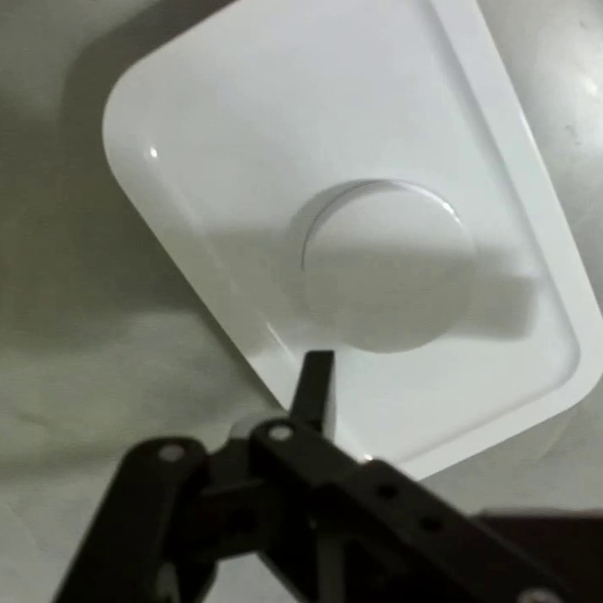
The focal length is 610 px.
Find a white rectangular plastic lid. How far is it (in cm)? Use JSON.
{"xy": [326, 162], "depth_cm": 17.1}
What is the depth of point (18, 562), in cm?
26.1
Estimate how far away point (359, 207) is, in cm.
17.2
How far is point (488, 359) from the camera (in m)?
0.206
